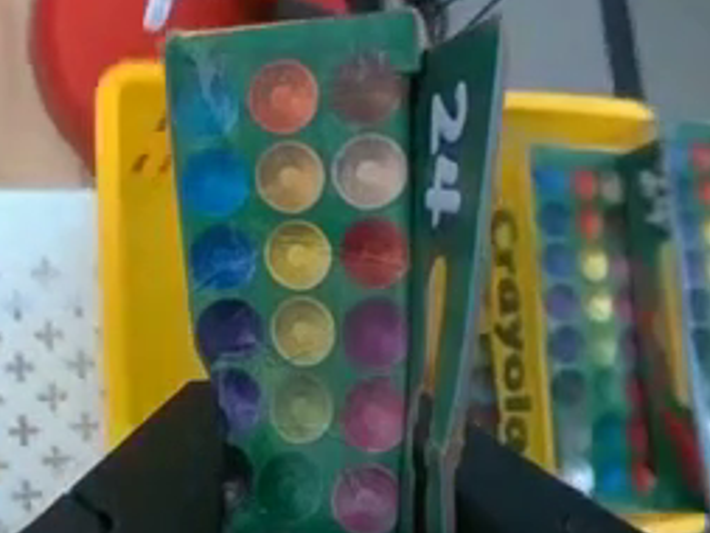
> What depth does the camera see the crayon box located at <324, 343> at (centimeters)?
9.2 cm
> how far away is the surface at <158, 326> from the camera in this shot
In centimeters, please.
19.7 cm
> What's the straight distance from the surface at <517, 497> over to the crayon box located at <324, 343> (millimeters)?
25 mm
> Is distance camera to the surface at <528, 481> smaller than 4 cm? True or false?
False
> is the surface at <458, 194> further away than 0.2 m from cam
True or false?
False
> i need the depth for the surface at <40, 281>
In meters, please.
0.229 m
